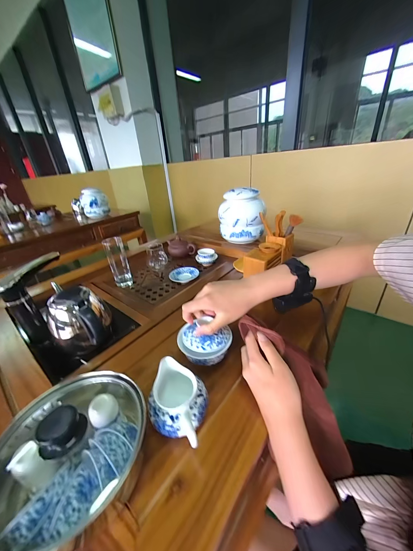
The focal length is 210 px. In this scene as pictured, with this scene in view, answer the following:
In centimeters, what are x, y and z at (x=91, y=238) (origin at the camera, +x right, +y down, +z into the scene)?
(-91.4, -29.6, 165.8)

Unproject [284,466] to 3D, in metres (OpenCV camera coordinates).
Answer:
(0.087, 0.214, 0.235)

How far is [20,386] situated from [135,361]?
0.200 m

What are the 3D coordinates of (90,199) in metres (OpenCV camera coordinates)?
(-0.918, -0.604, 1.644)

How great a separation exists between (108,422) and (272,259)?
1.655 ft

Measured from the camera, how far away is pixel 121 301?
0.632 meters

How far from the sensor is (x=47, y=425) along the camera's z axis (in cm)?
21.0

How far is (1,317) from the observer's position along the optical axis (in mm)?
556

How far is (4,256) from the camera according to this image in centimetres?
129.2

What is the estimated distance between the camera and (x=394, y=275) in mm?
289

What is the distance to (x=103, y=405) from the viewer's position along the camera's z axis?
0.267 m

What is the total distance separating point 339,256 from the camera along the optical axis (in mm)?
343

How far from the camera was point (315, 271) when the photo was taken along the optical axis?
34.1 centimetres

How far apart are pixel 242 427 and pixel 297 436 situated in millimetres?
71

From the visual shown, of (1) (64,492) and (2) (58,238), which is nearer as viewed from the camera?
(1) (64,492)

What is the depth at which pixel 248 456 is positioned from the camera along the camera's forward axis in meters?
0.251

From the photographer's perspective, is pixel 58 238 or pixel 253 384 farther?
pixel 58 238

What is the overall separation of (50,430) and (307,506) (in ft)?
0.855

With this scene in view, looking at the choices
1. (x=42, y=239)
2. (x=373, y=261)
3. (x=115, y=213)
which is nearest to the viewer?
(x=373, y=261)

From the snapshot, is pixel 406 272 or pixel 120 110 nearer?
pixel 406 272

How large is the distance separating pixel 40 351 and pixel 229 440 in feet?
1.568

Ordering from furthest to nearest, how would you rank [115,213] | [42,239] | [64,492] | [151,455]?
[115,213] → [42,239] → [151,455] → [64,492]

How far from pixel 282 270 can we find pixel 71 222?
1.956 m
